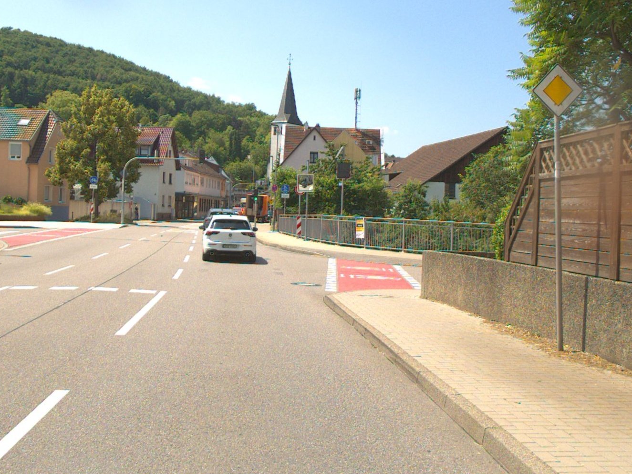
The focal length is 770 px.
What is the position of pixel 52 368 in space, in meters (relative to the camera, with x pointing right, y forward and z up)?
(-2.53, 7.33, -1.21)

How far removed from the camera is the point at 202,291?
1522 cm

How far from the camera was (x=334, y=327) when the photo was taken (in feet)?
35.9

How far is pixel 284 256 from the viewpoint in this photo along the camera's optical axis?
2837 centimetres

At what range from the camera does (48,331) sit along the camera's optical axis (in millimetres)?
9380

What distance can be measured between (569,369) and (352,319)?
467 cm

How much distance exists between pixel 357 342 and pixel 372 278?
11372 millimetres

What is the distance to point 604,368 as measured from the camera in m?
7.54

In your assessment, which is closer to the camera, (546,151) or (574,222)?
(574,222)

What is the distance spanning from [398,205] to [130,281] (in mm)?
49209

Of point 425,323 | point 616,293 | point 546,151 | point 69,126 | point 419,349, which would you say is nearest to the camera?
point 616,293

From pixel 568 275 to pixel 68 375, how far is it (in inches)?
219

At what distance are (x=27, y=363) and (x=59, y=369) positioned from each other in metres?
0.41

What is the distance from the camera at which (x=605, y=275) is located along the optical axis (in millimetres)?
8366

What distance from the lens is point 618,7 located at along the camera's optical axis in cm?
725

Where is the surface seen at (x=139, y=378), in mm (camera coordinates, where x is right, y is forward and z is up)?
(-1615, 7016, -1239)

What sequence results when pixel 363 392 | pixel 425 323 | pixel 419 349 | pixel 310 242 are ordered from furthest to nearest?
pixel 310 242, pixel 425 323, pixel 419 349, pixel 363 392

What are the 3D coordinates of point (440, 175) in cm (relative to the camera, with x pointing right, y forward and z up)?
(1144, 7147, 542)

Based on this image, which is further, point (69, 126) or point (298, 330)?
point (69, 126)

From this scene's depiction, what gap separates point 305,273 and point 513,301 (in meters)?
11.5

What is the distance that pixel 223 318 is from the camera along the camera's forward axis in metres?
11.5

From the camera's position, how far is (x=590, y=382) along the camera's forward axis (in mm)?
6888

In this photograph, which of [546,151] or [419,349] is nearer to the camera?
[419,349]
